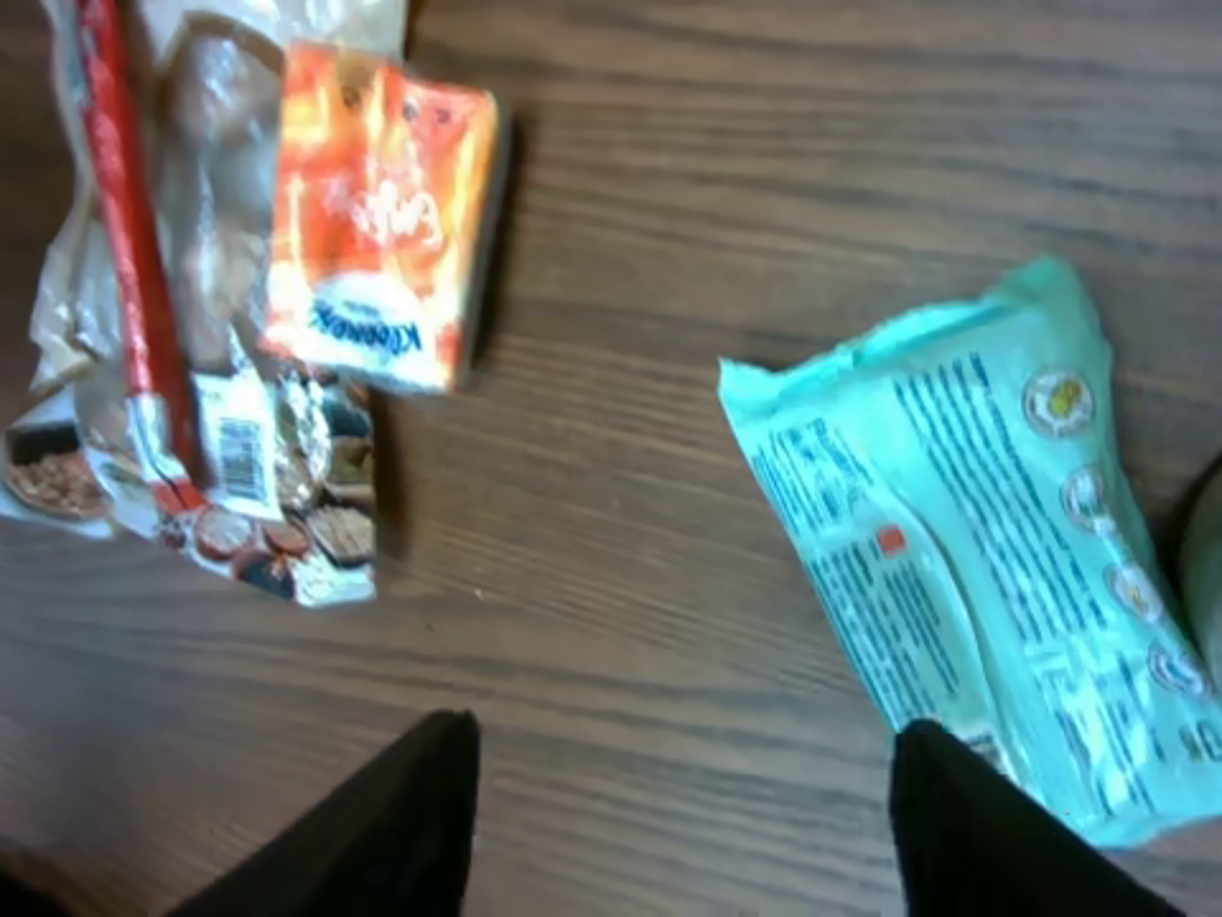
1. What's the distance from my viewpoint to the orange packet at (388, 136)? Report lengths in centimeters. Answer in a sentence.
The orange packet at (388, 136) is at a depth of 20.0 cm.
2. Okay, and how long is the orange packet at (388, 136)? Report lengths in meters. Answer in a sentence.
The span of the orange packet at (388, 136) along its longest direction is 0.076 m.
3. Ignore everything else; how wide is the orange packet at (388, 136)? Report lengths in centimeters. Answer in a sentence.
Edge to edge, the orange packet at (388, 136) spans 5.2 cm.
